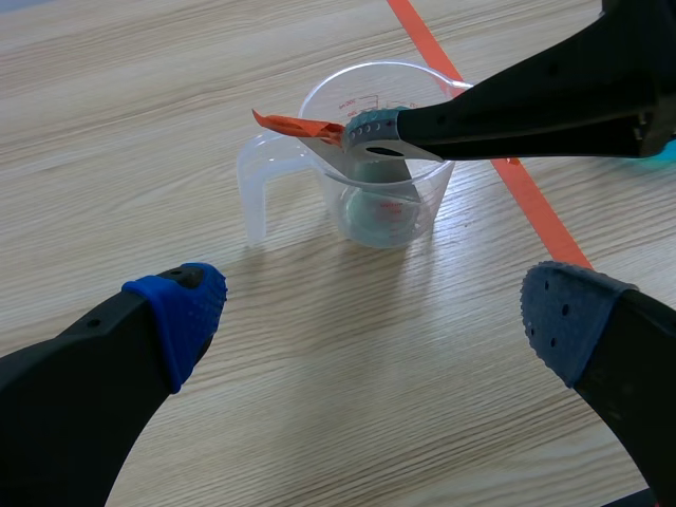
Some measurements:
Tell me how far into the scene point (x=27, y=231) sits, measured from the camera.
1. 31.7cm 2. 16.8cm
1

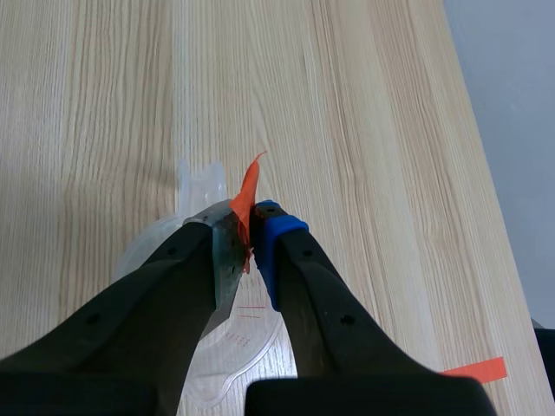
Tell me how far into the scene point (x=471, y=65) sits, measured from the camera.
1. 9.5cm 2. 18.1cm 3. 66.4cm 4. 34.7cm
3

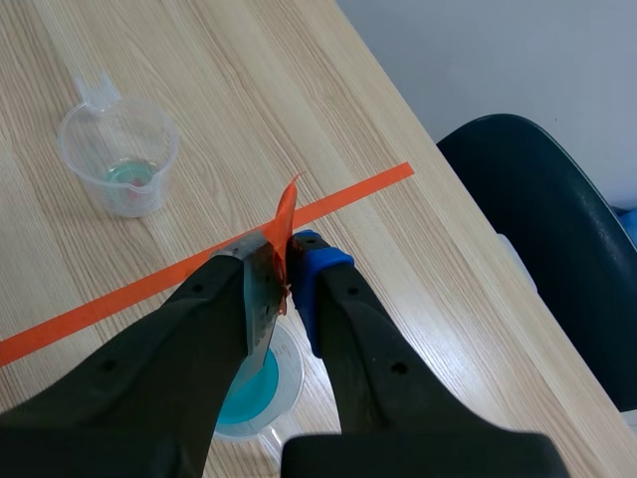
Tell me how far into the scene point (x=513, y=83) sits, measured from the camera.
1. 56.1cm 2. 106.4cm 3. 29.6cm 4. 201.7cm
2

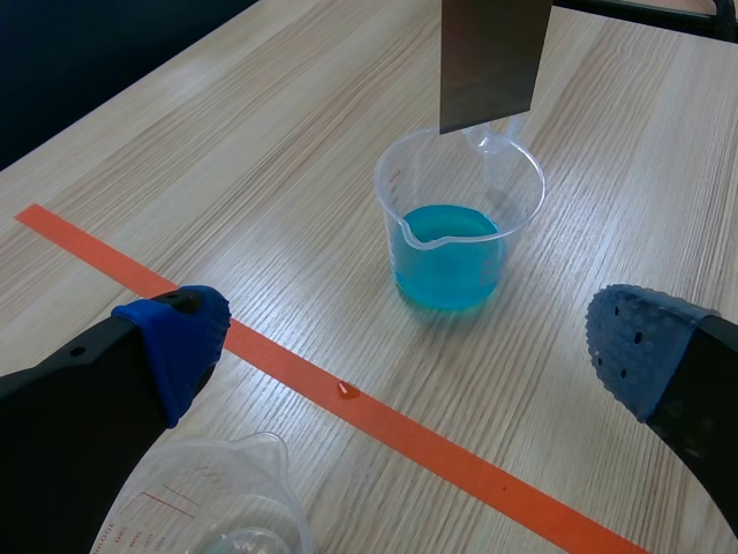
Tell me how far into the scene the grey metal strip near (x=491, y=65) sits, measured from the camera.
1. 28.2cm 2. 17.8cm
2

